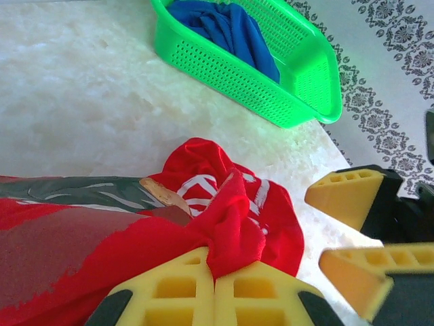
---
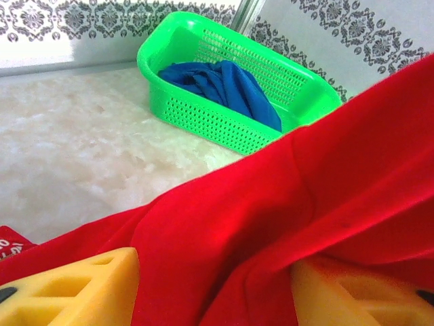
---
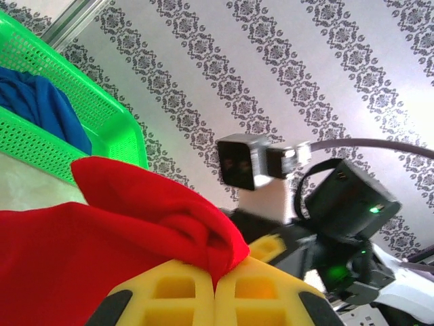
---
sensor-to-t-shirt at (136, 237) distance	9.3 cm.
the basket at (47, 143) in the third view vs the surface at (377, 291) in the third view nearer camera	The surface at (377, 291) in the third view.
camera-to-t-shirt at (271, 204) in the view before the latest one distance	8.5 cm.
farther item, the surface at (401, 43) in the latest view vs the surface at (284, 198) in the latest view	The surface at (401, 43) in the latest view.
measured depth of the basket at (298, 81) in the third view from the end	60.4 cm.
